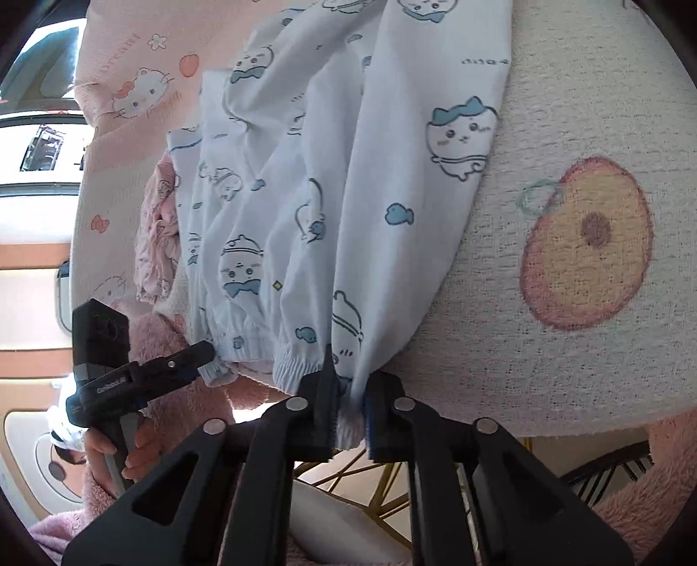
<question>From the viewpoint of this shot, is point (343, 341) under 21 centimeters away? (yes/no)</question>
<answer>Yes.</answer>
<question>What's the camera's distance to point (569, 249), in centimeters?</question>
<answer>6.9 centimeters.</answer>
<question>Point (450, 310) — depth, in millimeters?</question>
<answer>101 millimeters.</answer>
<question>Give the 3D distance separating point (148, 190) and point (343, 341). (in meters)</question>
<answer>0.395 meters.</answer>
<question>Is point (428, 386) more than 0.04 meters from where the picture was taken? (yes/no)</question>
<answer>Yes.</answer>
